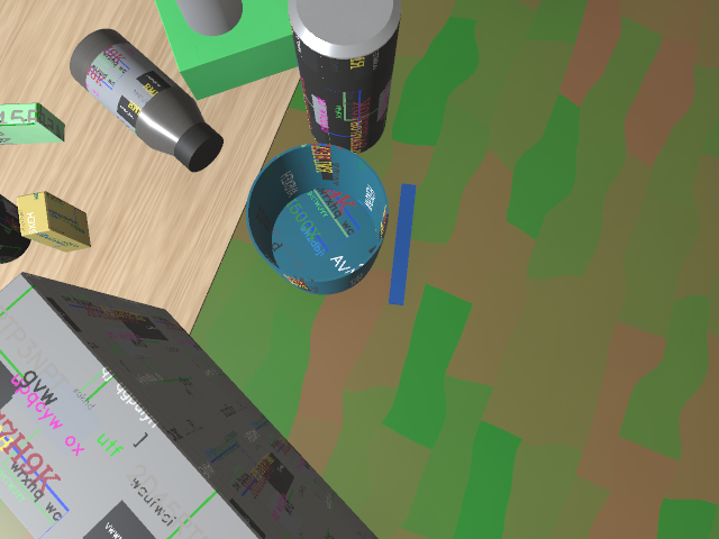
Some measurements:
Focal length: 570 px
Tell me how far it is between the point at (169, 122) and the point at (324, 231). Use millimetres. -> 117
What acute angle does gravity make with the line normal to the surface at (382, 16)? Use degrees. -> 1
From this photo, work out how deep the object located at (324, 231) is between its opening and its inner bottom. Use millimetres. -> 74
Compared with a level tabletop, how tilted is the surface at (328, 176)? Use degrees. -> 88
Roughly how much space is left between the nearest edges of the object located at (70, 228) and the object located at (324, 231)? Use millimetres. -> 116
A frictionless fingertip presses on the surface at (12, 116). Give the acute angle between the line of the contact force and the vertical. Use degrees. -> 2
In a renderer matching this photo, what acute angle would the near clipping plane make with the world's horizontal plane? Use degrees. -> 9
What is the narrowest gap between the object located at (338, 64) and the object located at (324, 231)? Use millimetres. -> 22
